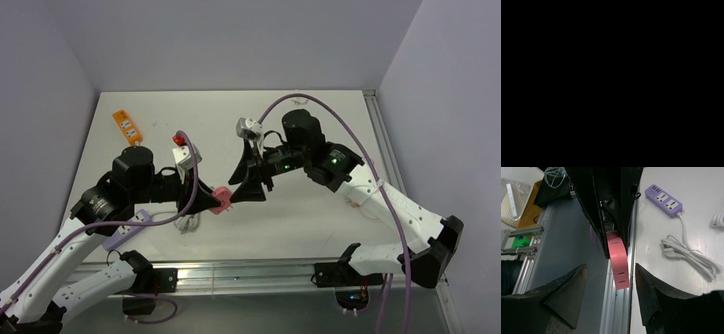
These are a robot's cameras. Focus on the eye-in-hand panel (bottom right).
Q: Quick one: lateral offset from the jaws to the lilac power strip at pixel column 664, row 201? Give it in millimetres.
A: right by 177
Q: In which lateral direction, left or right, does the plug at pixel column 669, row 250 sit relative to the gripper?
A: right
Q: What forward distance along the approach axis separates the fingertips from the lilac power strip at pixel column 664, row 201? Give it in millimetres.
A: 362
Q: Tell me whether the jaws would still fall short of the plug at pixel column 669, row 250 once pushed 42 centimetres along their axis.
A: no
